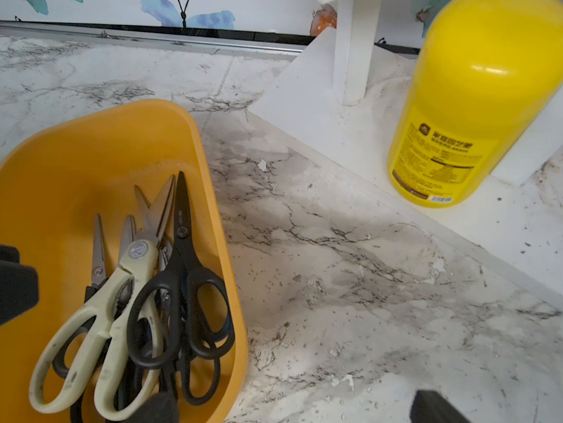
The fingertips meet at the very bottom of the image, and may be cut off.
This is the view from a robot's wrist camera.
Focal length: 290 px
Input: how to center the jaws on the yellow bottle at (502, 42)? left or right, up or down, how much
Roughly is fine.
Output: Depth aside, aligning with the yellow bottle needs a move of 103 mm right and 106 mm up.
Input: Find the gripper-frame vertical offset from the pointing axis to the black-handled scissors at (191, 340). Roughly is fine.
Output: The gripper's vertical error to the black-handled scissors at (191, 340), expressed in its own frame, is 50 mm down.
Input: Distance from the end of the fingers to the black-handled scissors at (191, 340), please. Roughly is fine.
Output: The distance from the fingertips to the black-handled scissors at (191, 340) is 114 mm.
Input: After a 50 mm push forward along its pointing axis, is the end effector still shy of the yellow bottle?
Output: Yep
